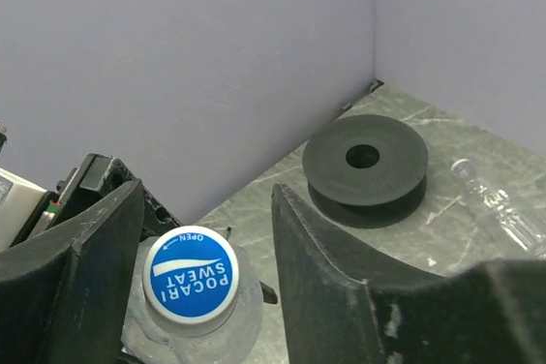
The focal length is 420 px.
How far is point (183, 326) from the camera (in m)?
0.12
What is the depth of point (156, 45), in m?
0.61
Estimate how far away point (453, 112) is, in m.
0.79
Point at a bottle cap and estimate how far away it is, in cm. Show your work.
Location: (192, 265)
Edge pixels: (180, 326), (202, 226)
Size in the image = sqrt((202 - 180)^2 + (326 - 226)^2) = 102 px
Real size ≈ 2.9 cm
Distance = focal length * real size / size in the image = 420 * 2.9 / 102 = 11.9 cm
